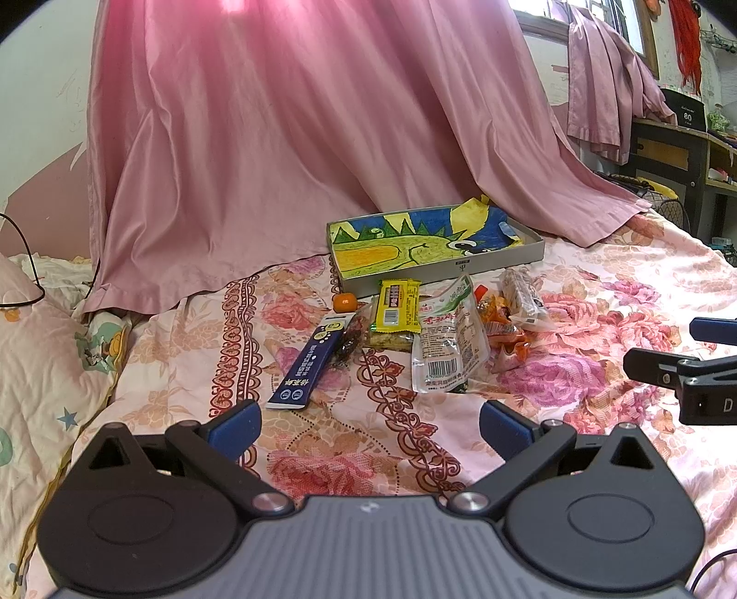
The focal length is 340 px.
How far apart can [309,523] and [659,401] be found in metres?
0.381

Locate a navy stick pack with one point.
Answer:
(310, 363)

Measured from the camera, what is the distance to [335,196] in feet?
2.348

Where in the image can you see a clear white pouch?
[449,343]

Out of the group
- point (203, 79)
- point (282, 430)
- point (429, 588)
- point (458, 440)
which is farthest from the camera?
point (203, 79)

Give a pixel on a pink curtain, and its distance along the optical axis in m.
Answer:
[299, 138], 0.651 m

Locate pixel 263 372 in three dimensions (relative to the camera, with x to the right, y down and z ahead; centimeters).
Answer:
(-12.6, 6.1, 38.0)

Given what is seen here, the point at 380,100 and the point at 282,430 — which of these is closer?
the point at 282,430

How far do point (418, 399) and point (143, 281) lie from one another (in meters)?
0.539

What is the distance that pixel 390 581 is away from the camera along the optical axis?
0.040 meters

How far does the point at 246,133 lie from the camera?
2.030 ft

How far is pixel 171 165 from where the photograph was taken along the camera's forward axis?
0.526 meters

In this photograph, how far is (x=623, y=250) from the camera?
0.510m

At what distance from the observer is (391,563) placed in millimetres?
44

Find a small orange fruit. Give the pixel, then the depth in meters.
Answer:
(344, 302), 0.460 meters

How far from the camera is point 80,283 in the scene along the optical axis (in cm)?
50.3

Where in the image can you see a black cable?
[32, 259]

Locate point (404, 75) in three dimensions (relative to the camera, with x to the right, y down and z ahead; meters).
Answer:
(0.071, -0.532, 0.603)

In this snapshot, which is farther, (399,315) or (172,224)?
(172,224)

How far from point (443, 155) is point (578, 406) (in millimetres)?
613

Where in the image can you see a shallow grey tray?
[460, 268]

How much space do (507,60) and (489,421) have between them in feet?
2.579

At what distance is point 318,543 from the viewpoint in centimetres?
4.8
